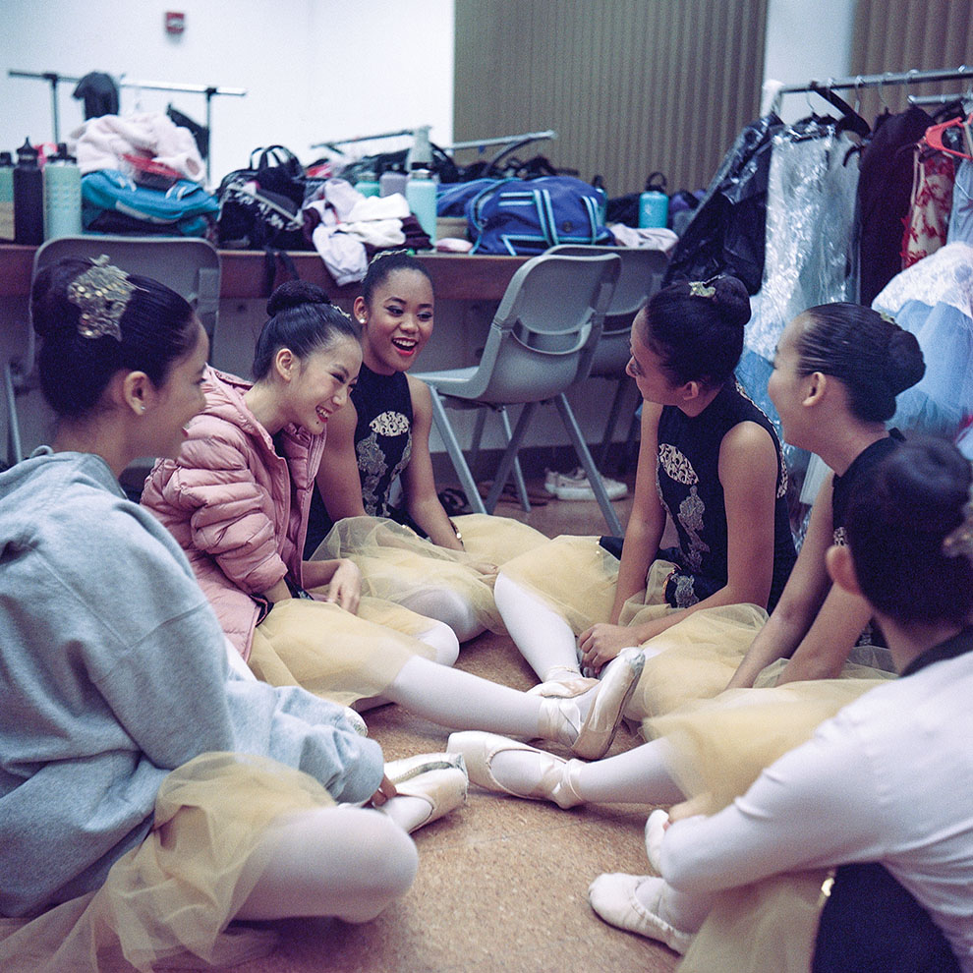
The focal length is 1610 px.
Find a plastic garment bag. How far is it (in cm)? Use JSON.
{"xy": [730, 214], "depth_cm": 431.4}
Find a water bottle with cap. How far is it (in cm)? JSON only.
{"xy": [28, 198], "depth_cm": 406.4}
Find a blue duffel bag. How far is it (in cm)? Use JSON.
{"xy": [535, 215], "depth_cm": 471.7}
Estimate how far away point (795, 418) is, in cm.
289.7
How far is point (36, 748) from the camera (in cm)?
245.7
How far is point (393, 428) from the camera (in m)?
3.61
